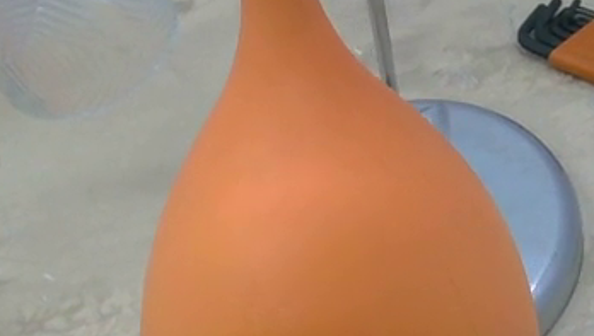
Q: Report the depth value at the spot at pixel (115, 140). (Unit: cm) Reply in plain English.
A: The distance between the lens and the spot at pixel (115, 140) is 43.2 centimeters.
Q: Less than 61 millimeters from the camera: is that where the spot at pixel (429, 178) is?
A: no
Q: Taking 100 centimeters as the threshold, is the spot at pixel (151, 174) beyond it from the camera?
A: no
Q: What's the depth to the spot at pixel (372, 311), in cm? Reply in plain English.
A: The estimated depth of the spot at pixel (372, 311) from the camera is 10.2 centimeters.
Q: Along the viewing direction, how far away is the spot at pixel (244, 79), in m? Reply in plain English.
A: The camera is separated from the spot at pixel (244, 79) by 0.108 meters.
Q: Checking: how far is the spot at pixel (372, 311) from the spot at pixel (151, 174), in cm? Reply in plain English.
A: Measured point to point, the spot at pixel (372, 311) and the spot at pixel (151, 174) are 31.9 centimeters apart.
